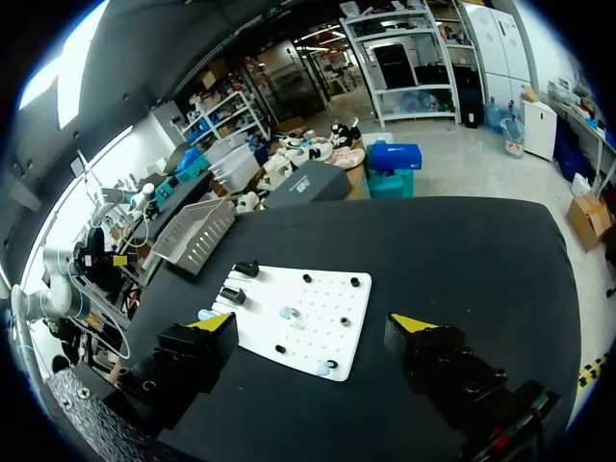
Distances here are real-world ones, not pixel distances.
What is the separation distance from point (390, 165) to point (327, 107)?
450.3cm

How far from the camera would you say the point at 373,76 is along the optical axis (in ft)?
6.645

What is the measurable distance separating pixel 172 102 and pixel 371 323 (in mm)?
5916

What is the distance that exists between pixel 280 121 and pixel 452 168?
3342mm

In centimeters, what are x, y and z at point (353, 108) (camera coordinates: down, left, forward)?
(-294.7, -91.3, 372.0)

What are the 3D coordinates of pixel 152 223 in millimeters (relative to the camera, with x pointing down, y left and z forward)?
(-147, 1314, 1289)

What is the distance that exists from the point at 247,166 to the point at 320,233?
167.6cm

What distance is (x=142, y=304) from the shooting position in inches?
20.85

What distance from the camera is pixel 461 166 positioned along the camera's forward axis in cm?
141.3

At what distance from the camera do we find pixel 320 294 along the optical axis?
300mm

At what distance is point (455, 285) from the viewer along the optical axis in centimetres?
22.4

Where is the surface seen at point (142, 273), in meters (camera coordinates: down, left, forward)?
(0.485, 2.552, 2.248)

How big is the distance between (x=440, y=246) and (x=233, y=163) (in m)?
1.832

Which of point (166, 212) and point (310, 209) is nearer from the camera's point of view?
point (310, 209)

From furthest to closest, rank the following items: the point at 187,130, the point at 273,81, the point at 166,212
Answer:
the point at 187,130 > the point at 273,81 > the point at 166,212

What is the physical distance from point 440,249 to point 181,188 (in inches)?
80.40

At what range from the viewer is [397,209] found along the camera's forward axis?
36.2cm

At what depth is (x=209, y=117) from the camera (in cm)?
321.3

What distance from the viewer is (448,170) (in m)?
1.449

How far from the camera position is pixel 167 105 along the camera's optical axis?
3.180 metres

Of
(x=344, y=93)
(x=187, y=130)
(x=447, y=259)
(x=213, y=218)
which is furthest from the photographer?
(x=344, y=93)

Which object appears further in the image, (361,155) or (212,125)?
(212,125)

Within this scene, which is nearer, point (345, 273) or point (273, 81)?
point (345, 273)
